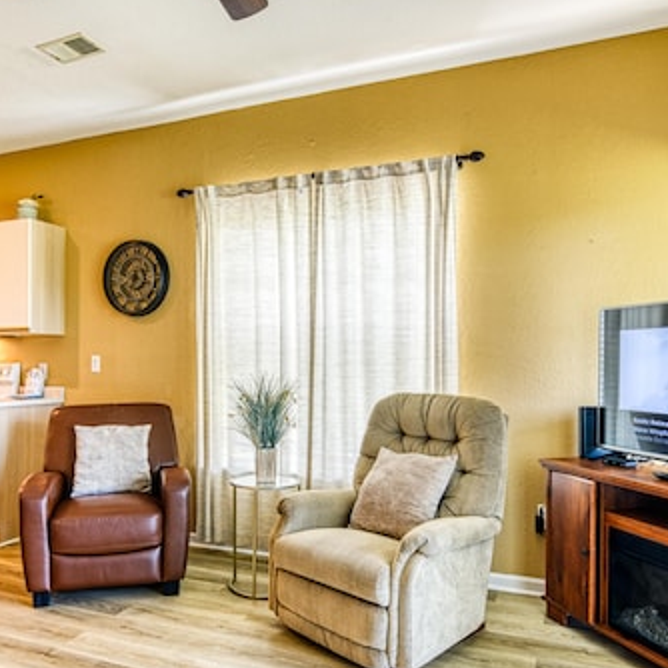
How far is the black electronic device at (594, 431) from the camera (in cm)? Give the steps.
Endpoints: (592, 405), (592, 458)
Actual span ≈ 24.2 cm
Span in pixels = 458 − 405 = 53 px
Focal length ≈ 610 px
Depth = focal length × actual span / span in pixels = 610 × 24.2 / 53 = 278.5 cm
